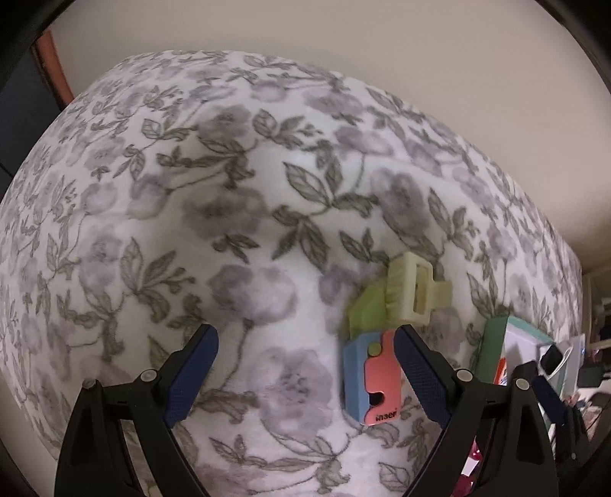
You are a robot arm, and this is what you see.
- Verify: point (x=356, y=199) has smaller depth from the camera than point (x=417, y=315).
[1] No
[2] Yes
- [1] No
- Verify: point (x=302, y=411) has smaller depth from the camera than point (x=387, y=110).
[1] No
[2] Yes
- [2] Yes
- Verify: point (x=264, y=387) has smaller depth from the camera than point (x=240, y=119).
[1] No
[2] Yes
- [2] Yes
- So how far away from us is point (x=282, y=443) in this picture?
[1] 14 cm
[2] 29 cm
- [1] 14 cm
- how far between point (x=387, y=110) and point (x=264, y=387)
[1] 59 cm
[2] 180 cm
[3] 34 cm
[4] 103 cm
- [3] 34 cm
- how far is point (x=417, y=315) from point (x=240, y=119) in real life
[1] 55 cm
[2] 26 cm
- [2] 26 cm
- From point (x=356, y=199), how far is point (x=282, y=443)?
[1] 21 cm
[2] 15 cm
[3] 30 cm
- [1] 21 cm
